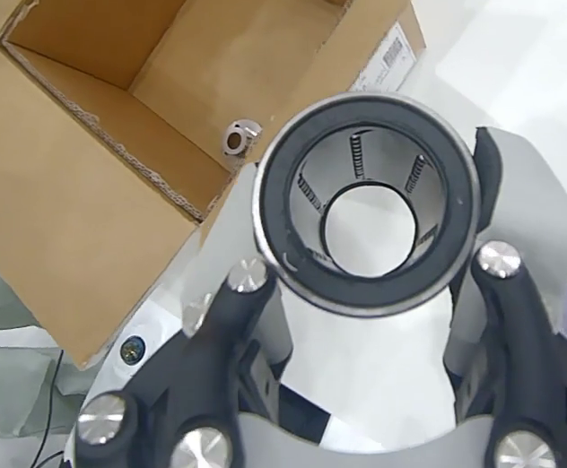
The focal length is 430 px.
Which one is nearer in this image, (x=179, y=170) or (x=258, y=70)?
(x=179, y=170)

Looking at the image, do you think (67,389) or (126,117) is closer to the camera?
(126,117)

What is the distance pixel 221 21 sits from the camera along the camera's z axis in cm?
50.1

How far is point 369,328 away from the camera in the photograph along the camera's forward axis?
0.429 m

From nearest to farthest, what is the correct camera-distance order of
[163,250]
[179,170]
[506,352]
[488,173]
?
1. [506,352]
2. [488,173]
3. [163,250]
4. [179,170]

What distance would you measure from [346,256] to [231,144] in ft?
0.567

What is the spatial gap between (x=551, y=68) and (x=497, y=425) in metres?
0.395

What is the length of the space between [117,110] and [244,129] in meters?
0.120

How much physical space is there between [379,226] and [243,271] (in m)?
0.346

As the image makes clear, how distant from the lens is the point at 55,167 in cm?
37.4

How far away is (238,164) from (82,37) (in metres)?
0.213

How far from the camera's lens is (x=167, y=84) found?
532 millimetres

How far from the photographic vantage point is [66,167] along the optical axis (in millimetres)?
369

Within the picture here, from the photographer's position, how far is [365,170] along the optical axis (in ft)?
0.404

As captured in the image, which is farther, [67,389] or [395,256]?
[67,389]

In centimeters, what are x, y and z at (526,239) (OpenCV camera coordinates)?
(4.6, 0.2, 7.7)

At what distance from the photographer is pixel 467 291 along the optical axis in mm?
80

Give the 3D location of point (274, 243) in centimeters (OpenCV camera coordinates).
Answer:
(-0.2, 0.2, 9.6)

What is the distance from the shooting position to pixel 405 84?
16.24 inches

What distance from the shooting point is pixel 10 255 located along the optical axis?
0.370m

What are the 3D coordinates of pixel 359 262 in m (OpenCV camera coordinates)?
(0.072, 0.030, 0.434)

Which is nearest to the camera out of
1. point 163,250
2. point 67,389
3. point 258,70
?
point 163,250

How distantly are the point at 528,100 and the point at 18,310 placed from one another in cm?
110.3
